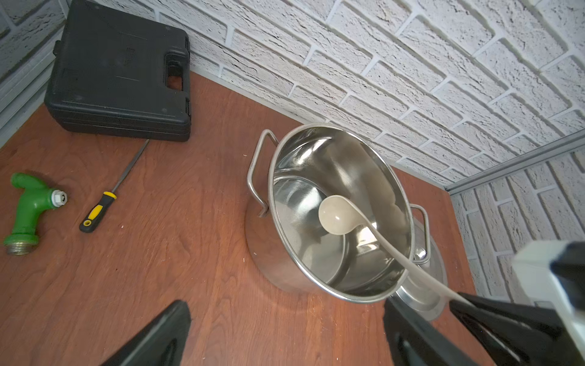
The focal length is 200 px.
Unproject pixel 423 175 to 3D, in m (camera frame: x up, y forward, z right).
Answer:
(0.044, 0.745, 0.490)

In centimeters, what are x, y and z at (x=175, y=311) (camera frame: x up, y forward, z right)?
(-4.7, 8.4, -4.6)

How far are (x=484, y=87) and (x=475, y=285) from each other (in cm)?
55.7

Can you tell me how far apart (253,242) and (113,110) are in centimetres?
29.3

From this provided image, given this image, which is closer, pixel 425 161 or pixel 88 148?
pixel 88 148

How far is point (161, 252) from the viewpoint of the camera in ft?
1.082

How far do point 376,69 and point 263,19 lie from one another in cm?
26.8

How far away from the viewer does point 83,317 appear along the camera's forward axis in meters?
0.270

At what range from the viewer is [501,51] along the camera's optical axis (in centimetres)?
41.1

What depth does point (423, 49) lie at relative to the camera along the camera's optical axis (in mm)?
426

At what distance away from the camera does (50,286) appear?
268mm

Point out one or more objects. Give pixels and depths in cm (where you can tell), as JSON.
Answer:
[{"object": "black plastic carry case", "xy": [117, 72], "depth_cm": 34.0}, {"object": "green tap fitting", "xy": [30, 206]}, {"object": "yellow-and-black handle", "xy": [97, 211], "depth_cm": 30.5}]

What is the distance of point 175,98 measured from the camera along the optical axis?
0.368m

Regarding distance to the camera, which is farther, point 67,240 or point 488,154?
point 488,154

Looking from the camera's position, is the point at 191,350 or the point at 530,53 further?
the point at 530,53

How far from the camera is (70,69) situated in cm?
31.2

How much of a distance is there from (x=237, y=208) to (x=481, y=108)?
0.636 m

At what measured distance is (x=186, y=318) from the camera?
9.2cm
